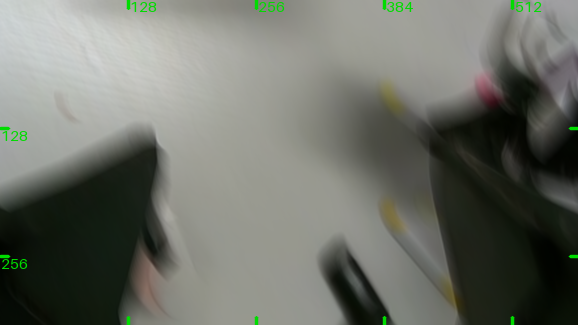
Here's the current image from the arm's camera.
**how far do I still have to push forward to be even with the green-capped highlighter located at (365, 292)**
1.6 inches.

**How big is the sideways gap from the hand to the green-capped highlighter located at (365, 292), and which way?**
Right: 1.7 inches.

